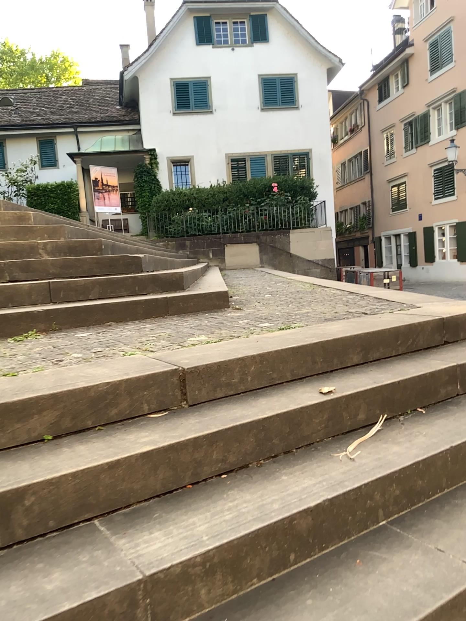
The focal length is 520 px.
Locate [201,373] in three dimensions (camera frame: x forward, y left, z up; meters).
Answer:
(1.94, 0.11, -0.26)

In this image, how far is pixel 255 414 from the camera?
1.71m

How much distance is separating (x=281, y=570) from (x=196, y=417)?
563 mm

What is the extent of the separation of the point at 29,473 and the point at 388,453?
1.11m

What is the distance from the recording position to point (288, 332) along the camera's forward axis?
7.81 feet

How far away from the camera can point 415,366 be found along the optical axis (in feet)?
7.53

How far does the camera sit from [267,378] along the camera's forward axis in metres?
2.10

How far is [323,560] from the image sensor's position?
1.39 meters

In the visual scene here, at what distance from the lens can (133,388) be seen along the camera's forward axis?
1799 millimetres

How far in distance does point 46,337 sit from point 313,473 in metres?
1.65

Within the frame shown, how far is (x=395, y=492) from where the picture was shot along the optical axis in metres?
1.61

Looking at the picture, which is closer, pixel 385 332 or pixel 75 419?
pixel 75 419

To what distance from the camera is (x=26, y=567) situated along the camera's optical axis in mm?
1197

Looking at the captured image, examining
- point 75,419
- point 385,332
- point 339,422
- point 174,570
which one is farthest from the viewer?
point 385,332

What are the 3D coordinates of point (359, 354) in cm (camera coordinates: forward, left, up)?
(240, -59, -23)

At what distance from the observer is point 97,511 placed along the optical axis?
4.66 ft

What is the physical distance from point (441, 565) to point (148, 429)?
0.91 meters

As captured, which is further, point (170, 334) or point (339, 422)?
point (170, 334)

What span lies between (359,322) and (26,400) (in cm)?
160

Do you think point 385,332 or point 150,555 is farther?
point 385,332

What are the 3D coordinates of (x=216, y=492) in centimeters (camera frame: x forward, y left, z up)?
(151, 5, -55)

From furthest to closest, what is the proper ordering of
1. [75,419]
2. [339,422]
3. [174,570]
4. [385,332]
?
[385,332], [339,422], [75,419], [174,570]

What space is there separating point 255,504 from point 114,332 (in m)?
1.53
